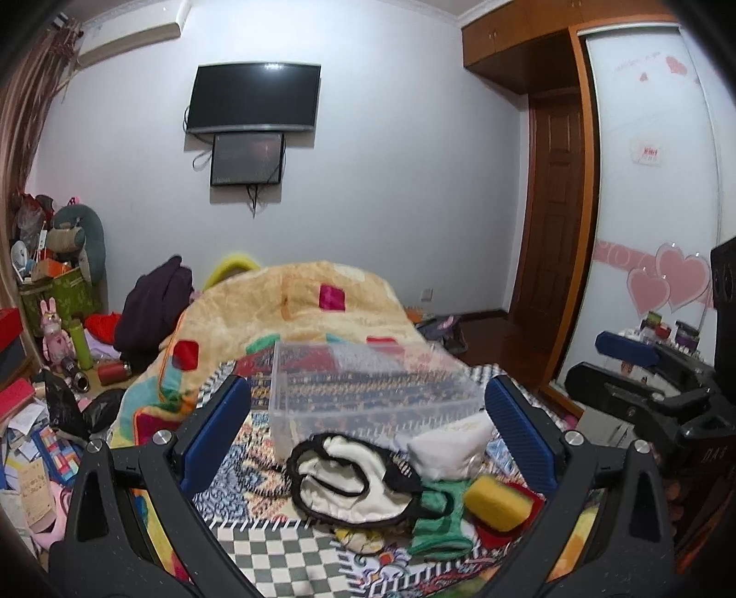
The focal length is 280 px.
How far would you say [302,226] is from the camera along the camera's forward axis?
157.5 cm

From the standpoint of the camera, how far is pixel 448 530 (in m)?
0.175

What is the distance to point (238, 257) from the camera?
1484 millimetres

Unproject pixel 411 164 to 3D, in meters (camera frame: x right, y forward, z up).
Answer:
(0.279, 1.670, 0.854)

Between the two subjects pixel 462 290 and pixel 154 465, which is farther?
pixel 462 290

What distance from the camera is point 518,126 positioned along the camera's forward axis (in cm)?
185.1

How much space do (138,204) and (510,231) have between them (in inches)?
106.82

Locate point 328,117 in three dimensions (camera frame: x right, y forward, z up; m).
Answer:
(-0.235, 1.396, 1.050)

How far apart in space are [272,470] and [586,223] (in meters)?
1.428

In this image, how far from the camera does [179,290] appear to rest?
788mm

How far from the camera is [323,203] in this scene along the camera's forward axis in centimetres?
156.9

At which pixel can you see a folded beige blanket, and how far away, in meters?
[299,304], 0.814 meters

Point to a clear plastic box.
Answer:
(368, 391)

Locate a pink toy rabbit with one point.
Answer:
(55,329)

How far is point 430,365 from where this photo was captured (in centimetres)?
45.9

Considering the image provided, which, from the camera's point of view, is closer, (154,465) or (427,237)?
(154,465)

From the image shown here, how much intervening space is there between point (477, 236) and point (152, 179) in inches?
88.88

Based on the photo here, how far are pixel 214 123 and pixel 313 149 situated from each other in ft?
1.965

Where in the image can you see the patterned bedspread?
(276,557)

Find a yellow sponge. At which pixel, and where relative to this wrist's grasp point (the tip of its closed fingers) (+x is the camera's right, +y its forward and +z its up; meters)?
[497,502], offset (0.115, 0.053, -0.148)

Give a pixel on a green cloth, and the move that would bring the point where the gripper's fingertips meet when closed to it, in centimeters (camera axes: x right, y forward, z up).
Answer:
[437,525], offset (6.0, 4.9, -16.1)

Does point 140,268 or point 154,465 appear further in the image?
point 140,268

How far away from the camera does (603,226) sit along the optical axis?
0.938 m
